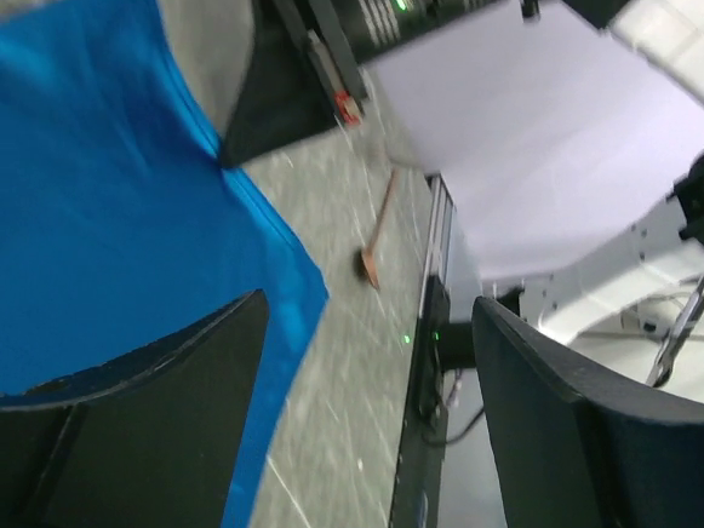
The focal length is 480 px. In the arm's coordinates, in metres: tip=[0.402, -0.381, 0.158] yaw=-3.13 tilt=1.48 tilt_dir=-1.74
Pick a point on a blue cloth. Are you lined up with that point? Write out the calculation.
Blue cloth: pixel (130, 239)
Going straight down, the gripper lands at: (81, 353)
Error right in the picture ≈ 0.005 m
Error up in the picture ≈ 0.059 m
Picture right, in the arm's axes = (cos(yaw), sin(yaw)) = (cos(-3.13), sin(-3.13)) = (-1.000, -0.012)
Picture up, in the arm's axes = (-sin(yaw), cos(yaw)) = (0.012, -1.000)
Move = error right × picture right + error up × picture up = 0.005 × (-1.000, -0.012) + 0.059 × (0.012, -1.000) = (-0.004, -0.059) m
Goal = tip + move = (0.402, -0.381) + (-0.004, -0.059) = (0.398, -0.440) m
Length of the move = √((-0.004)² + (-0.059)²) = 0.059 m
Lined up (within 0.02 m)? 0.059 ≥ 0.02, so no
